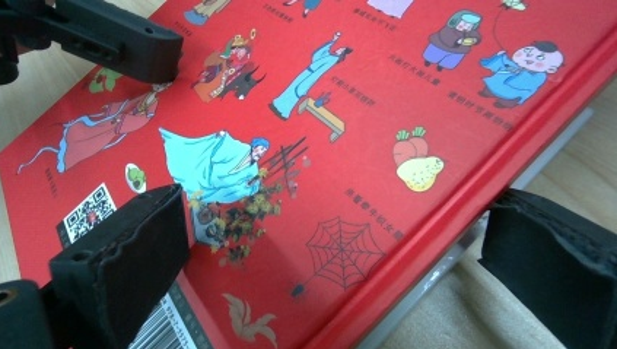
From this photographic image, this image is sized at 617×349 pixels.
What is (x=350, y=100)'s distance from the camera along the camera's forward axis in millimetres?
111

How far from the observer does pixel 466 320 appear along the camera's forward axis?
0.104 meters

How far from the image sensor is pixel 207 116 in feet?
0.422

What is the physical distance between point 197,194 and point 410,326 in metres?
0.086

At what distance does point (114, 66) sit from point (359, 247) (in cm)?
11.9

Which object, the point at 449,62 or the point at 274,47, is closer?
the point at 449,62

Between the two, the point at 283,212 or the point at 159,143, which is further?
the point at 159,143

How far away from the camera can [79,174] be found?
0.136 m

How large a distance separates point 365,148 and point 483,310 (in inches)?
2.61

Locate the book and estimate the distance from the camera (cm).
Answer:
(349, 110), 10.9 cm

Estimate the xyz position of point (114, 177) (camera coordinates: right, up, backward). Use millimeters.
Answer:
(-80, -1, -129)

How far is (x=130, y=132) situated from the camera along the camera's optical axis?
138 mm

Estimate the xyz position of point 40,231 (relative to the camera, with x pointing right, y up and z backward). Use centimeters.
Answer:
(-10.3, -2.2, -12.0)

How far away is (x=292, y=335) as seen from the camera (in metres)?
0.085

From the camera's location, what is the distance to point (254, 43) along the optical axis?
0.140 metres

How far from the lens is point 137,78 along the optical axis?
0.133 metres

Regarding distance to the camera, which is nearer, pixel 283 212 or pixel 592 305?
pixel 592 305

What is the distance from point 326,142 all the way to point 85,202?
0.094 meters
